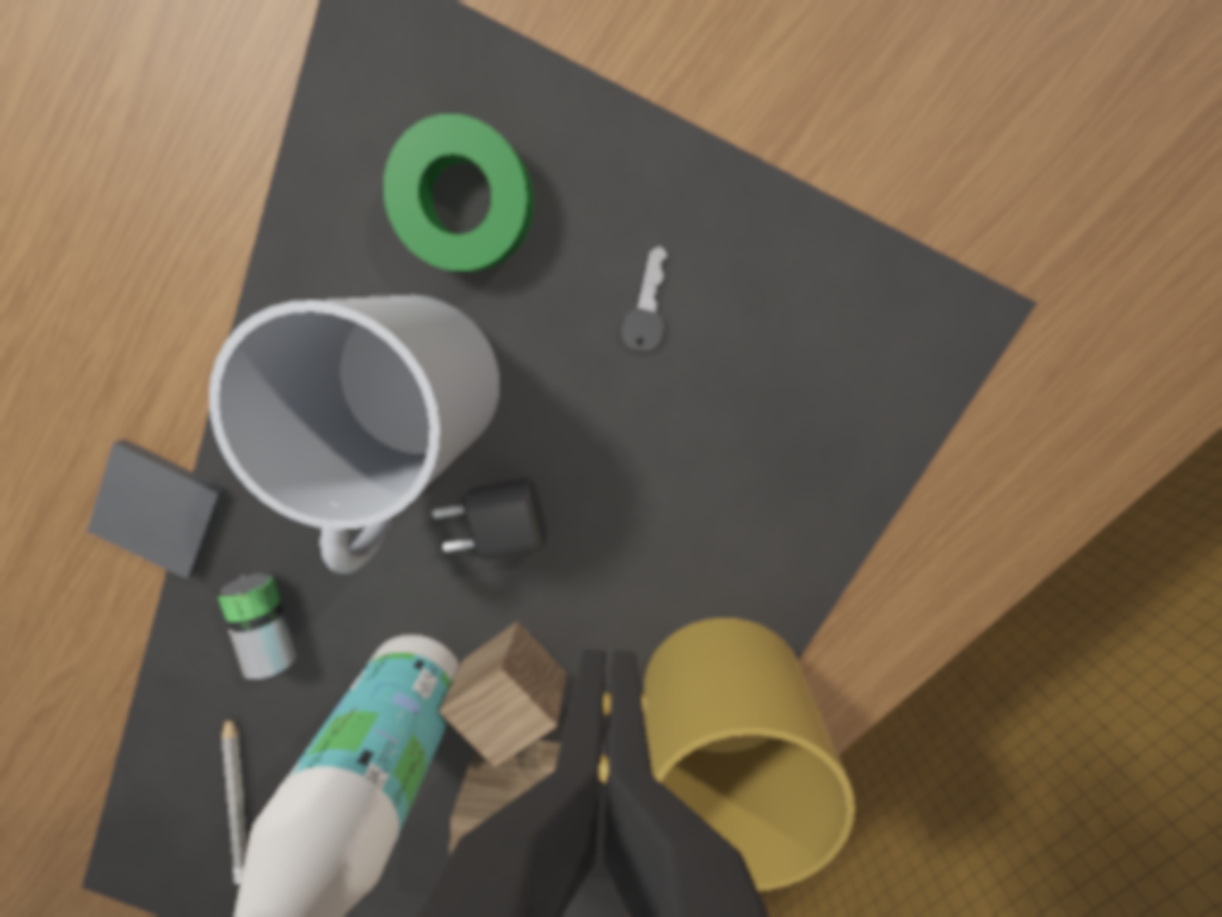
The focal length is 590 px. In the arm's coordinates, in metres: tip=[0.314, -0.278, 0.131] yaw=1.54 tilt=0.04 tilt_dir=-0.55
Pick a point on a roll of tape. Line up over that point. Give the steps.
Roll of tape: at (426, 170)
Where the gripper would land: (627, 432)
Offset right in the image ~ -0.091 m
Offset up in the image ~ 0.114 m
Image right, in the arm's axes = (cos(yaw), sin(yaw)) = (cos(1.54), sin(1.54)) = (0.031, 1.000)
Image up, in the arm's axes = (-sin(yaw), cos(yaw)) = (-1.000, 0.031)
Move = offset right * image right + offset up * image up = -0.091 * (0.031, 1.000) + 0.114 * (-1.000, 0.031) = (-0.117, -0.087) m
Goal = tip + move = (0.314, -0.278) + (-0.117, -0.087) = (0.197, -0.365) m
Length of the move = sqrt((-0.117)**2 + (-0.087)**2) = 0.146 m
Lined up before moving (within 0.02 m)? 0.146 >= 0.02, so no
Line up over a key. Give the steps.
Key: at (645, 314)
Where the gripper would land: (627, 432)
Offset right in the image ~ 0.006 m
Offset up in the image ~ 0.058 m
Image right, in the arm's axes = (cos(yaw), sin(yaw)) = (cos(1.54), sin(1.54)) = (0.031, 1.000)
Image up, in the arm's axes = (-sin(yaw), cos(yaw)) = (-1.000, 0.031)
Move = offset right * image right + offset up * image up = 0.006 * (0.031, 1.000) + 0.058 * (-1.000, 0.031) = (-0.058, 0.008) m
Goal = tip + move = (0.314, -0.278) + (-0.058, 0.008) = (0.256, -0.270) m
Length of the move = sqrt((-0.058)**2 + 0.008**2) = 0.059 m
Lined up before moving (within 0.02 m)? 0.059 >= 0.02, so no
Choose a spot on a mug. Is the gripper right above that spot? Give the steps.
Mug: at (352, 409)
Where the gripper would land: (627, 432)
Offset right in the image ~ -0.137 m
Offset up in the image ~ 0.006 m
Image right, in the arm's axes = (cos(yaw), sin(yaw)) = (cos(1.54), sin(1.54)) = (0.031, 1.000)
Image up, in the arm's axes = (-sin(yaw), cos(yaw)) = (-1.000, 0.031)
Move = offset right * image right + offset up * image up = -0.137 * (0.031, 1.000) + 0.006 * (-1.000, 0.031) = (-0.010, -0.137) m
Goal = tip + move = (0.314, -0.278) + (-0.010, -0.137) = (0.304, -0.415) m
Length of the move = sqrt((-0.010)**2 + (-0.137)**2) = 0.137 m
Lined up (within 0.02 m)? 0.137 >= 0.02, so no
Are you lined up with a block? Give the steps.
Block: at (507, 693)
Where the gripper would land: (627, 432)
Offset right in the image ~ -0.053 m
Offset up in the image ~ -0.126 m
Image right, in the arm's axes = (cos(yaw), sin(yaw)) = (cos(1.54), sin(1.54)) = (0.031, 1.000)
Image up, in the arm's axes = (-sin(yaw), cos(yaw)) = (-1.000, 0.031)
Move = offset right * image right + offset up * image up = -0.053 * (0.031, 1.000) + (-0.126) * (-1.000, 0.031) = (0.124, -0.057) m
Goal = tip + move = (0.314, -0.278) + (0.124, -0.057) = (0.438, -0.335) m
Length of the move = sqrt(0.124**2 + (-0.057)**2) = 0.136 m
Lined up (within 0.02 m)? 0.136 >= 0.02, so no
